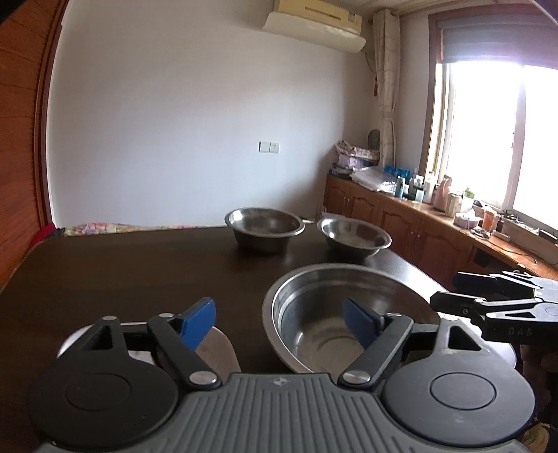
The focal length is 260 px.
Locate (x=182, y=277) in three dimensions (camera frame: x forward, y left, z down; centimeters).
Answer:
(30.9, 12.5, 4.5)

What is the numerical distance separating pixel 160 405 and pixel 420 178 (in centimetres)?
194.4

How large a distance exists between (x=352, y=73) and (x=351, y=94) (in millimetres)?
215

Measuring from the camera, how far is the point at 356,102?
206.0cm

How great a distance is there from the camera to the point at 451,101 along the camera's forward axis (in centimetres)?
142.6

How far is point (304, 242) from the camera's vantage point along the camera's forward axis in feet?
1.47

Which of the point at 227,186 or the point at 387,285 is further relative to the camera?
the point at 227,186

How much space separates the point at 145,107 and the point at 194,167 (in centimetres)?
63.1

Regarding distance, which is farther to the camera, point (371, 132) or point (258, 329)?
point (371, 132)

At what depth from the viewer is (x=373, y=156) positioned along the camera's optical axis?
78.73 inches

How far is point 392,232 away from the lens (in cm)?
155.6

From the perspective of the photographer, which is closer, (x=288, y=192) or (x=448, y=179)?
(x=448, y=179)

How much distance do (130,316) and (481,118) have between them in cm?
207.6

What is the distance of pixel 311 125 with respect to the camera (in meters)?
2.03

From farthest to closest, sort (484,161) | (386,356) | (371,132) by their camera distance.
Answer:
(371,132) → (484,161) → (386,356)

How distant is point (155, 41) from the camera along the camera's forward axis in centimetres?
132.9

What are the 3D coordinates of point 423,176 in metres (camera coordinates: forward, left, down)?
(1.680, -1.050, -0.486)

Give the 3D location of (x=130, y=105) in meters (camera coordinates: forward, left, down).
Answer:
(1.488, 1.114, -1.008)

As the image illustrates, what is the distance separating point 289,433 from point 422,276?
1.342ft

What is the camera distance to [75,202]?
1.59 m

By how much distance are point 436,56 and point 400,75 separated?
1.313ft

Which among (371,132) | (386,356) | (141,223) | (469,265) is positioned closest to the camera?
(386,356)

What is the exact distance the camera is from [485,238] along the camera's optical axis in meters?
1.00
